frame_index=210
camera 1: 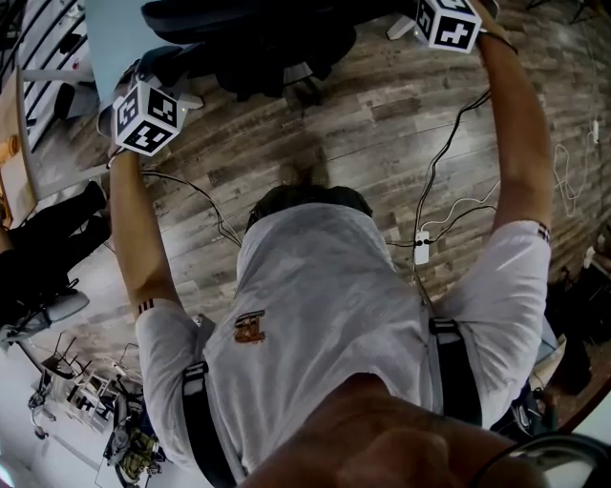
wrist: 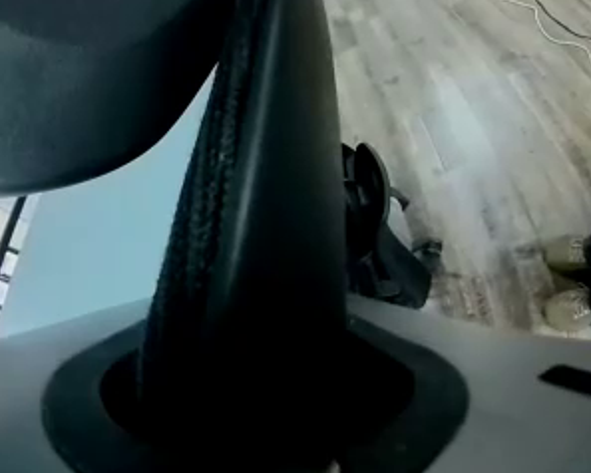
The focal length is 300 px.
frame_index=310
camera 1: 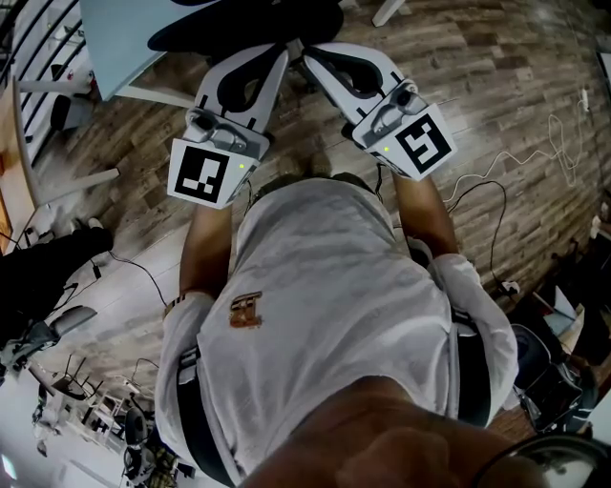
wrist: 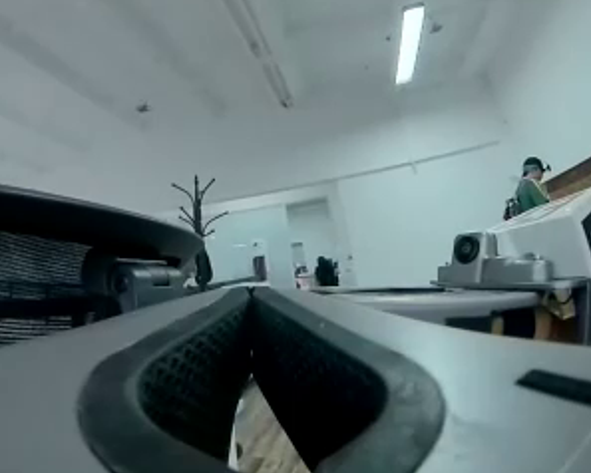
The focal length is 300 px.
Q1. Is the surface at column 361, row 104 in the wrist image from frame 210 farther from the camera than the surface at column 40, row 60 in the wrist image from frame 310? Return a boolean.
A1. False

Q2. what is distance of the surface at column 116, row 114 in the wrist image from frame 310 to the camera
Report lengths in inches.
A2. 176.0 inches.

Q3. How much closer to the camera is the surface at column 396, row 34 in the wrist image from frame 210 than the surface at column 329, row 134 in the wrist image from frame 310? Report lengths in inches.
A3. 130.3 inches.

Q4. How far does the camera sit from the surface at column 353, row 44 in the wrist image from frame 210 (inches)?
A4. 62.1 inches.

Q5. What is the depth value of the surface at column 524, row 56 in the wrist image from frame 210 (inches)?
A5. 43.1 inches.

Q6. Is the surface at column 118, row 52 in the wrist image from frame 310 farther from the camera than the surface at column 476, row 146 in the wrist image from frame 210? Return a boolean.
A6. True

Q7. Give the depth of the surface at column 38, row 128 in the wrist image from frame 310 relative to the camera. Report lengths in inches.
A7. 158.1 inches.

